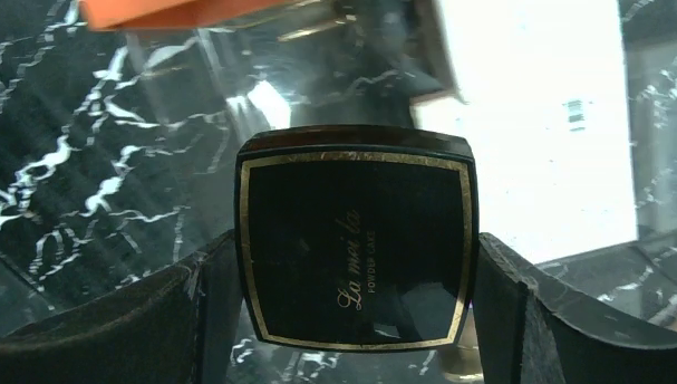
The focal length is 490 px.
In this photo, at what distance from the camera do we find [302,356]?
334 mm

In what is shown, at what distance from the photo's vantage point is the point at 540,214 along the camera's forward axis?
0.613 feet

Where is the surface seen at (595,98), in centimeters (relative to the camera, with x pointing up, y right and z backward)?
(3.5, 9.6, -17.1)

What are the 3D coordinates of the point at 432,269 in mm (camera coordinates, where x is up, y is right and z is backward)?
(-21, 25, -129)

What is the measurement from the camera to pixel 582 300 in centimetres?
8.7

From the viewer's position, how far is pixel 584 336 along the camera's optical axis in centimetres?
6.4

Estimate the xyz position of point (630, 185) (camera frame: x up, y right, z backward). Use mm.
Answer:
(2, 116, -182)

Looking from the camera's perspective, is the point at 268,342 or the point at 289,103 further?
the point at 289,103

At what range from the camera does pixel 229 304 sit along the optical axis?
12.7 cm

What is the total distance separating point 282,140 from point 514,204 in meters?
0.105

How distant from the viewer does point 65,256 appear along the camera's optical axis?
32.3 centimetres

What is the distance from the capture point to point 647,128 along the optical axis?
263mm

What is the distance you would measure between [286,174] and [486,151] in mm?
91

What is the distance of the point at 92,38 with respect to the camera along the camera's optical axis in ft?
0.906

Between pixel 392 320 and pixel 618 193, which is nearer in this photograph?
pixel 392 320

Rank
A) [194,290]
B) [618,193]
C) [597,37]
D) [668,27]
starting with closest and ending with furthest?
[194,290] → [597,37] → [618,193] → [668,27]

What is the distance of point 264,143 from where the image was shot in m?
0.127

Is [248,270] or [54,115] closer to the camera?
[248,270]

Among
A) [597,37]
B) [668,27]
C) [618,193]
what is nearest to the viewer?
[597,37]

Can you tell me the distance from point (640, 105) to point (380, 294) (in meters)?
0.218

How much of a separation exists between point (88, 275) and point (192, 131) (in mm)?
123

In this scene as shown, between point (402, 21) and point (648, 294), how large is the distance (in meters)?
0.233

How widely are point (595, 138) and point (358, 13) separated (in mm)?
141
